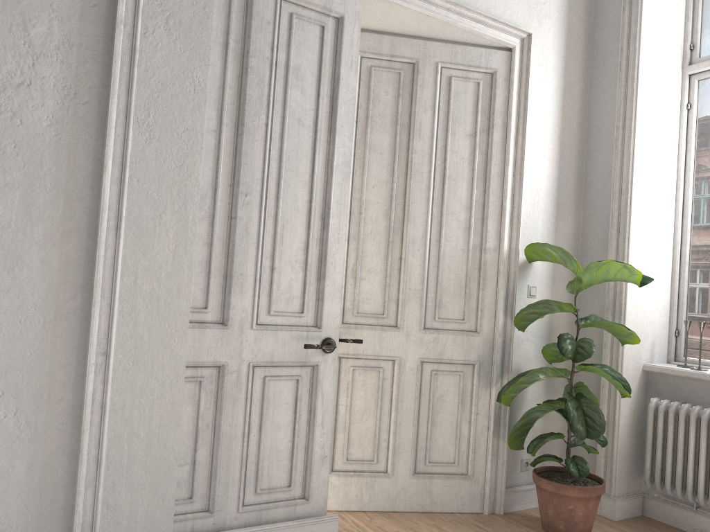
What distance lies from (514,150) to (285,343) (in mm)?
1868

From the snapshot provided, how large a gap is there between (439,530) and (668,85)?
3.11 m

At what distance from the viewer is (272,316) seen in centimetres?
297

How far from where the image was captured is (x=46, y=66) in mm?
2411

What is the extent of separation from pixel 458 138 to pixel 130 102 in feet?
6.38

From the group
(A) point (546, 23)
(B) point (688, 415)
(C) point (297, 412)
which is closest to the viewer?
(C) point (297, 412)

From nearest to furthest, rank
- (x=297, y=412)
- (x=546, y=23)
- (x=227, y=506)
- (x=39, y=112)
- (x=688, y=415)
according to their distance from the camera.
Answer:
1. (x=39, y=112)
2. (x=227, y=506)
3. (x=297, y=412)
4. (x=688, y=415)
5. (x=546, y=23)

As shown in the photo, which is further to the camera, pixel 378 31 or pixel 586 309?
pixel 586 309

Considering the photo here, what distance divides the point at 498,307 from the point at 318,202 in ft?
4.35

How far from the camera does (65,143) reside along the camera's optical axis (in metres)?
2.45

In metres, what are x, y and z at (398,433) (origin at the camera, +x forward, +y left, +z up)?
(3.60, -0.25, -0.95)

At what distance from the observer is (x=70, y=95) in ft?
8.06

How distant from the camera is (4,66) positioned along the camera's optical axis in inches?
92.0

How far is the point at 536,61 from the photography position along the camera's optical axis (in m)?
3.86

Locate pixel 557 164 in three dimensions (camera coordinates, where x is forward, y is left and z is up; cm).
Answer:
(396, -130, 69)

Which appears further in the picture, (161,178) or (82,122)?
(161,178)

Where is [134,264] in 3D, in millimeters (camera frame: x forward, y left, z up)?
(2590, 930, 30)

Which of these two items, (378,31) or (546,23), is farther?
(546,23)

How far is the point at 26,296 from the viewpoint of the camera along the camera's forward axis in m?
2.38

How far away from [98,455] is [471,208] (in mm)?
2409

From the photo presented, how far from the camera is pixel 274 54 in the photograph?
2.94 meters

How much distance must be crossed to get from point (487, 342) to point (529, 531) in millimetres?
1073

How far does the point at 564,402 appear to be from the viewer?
350cm
